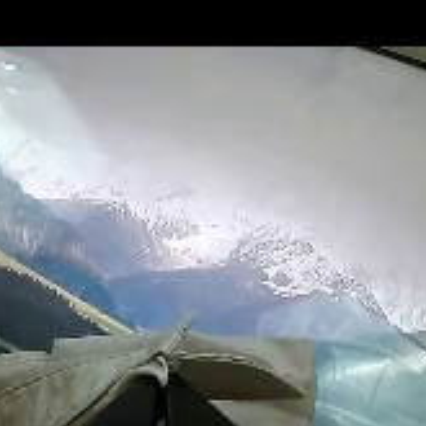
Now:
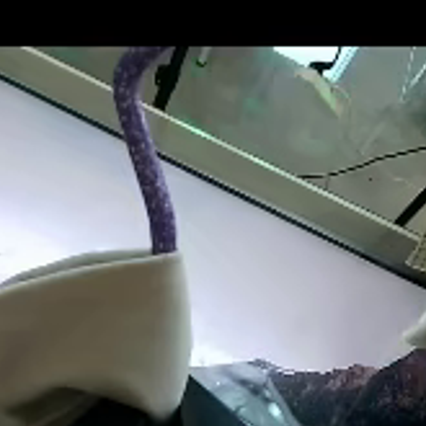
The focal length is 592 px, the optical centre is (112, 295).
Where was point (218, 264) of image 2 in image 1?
out of view
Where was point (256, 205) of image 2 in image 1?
out of view
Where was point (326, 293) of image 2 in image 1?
out of view
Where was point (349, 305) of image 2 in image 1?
out of view
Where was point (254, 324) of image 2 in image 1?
out of view
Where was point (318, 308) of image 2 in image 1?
out of view
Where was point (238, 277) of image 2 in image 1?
out of view
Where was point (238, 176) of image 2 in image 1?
out of view
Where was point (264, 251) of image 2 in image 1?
out of view
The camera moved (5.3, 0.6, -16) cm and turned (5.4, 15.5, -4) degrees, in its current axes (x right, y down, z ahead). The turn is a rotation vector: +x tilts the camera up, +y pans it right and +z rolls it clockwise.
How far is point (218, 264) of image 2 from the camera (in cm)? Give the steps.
Same point in image 1: out of view, so can't triangulate
Depth by eye ≈ 78.3 cm
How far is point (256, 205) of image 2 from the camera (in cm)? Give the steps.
Same point in image 1: out of view, so can't triangulate
Depth by eye ≈ 85.5 cm
